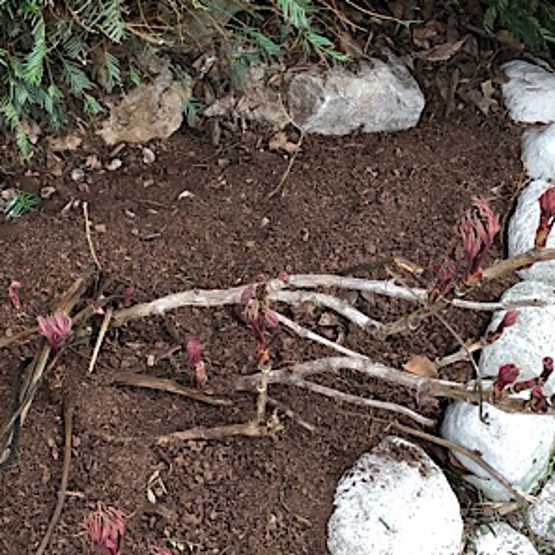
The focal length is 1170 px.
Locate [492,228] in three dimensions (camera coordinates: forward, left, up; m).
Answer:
(2.15, -0.39, 0.09)

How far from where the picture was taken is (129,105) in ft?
10.6

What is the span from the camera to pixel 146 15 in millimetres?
3021

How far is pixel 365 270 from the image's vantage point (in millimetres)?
2987

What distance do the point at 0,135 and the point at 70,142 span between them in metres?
0.19

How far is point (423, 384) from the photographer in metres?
2.47

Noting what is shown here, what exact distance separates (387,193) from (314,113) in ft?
1.09

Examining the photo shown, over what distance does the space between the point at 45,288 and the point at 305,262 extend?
66cm

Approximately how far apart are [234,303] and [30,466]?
62cm

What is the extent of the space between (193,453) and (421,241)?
90cm

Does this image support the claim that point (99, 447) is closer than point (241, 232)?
Yes

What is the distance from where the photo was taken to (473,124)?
3.48 meters

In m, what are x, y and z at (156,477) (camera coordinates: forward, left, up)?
(2.55, 0.26, -0.43)

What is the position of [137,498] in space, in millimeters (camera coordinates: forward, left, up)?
(2512, 301, -473)

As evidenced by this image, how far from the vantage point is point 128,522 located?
2488 mm

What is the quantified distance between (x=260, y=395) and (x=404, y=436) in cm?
48

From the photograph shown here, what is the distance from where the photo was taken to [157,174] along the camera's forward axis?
10.5 feet

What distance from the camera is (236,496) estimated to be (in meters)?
2.56

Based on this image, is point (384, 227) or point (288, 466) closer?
point (288, 466)

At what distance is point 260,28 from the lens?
3.20m

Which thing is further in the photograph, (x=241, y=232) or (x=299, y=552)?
(x=241, y=232)
